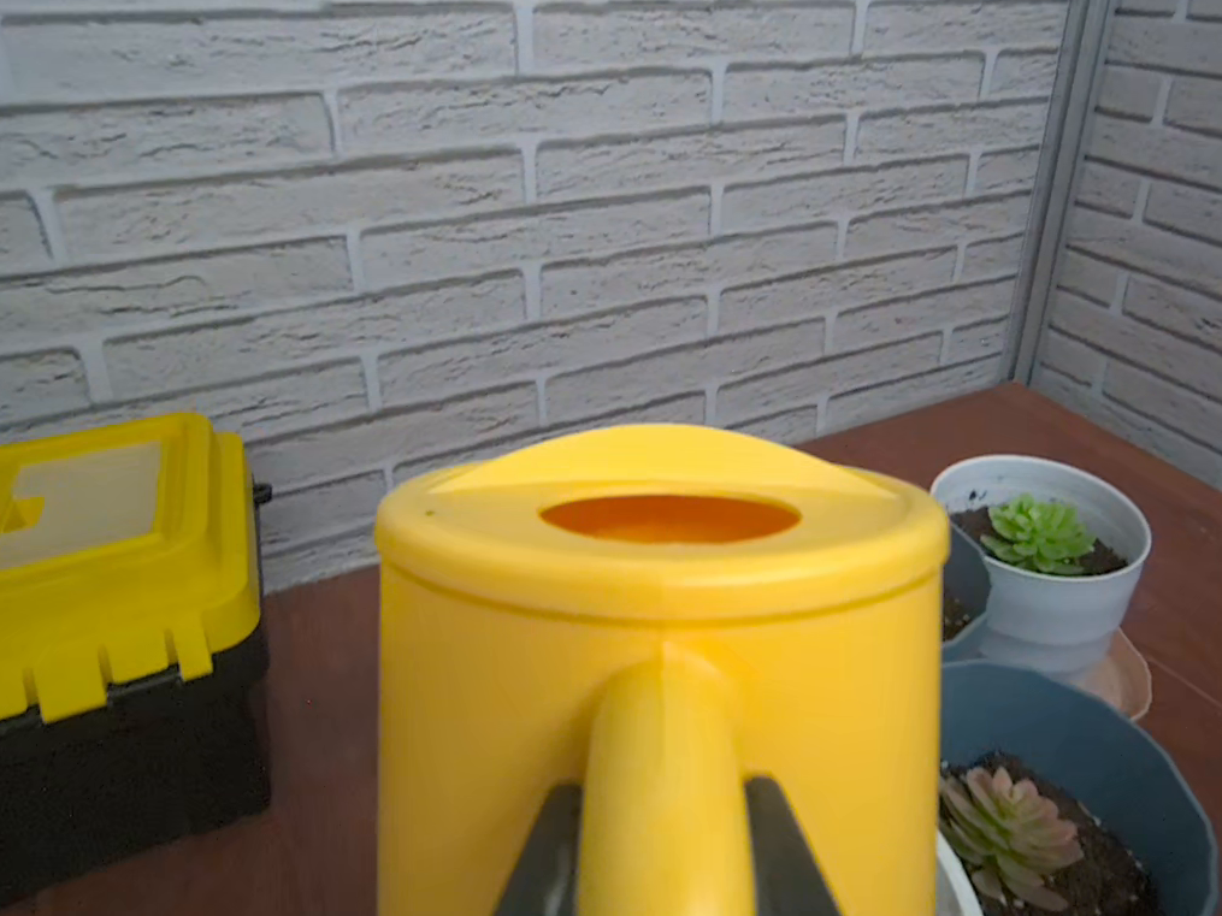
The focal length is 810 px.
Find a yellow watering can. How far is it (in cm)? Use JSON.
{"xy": [665, 597], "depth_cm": 7.7}
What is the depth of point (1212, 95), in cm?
74.4
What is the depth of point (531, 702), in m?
0.080
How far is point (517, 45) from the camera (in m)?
0.592
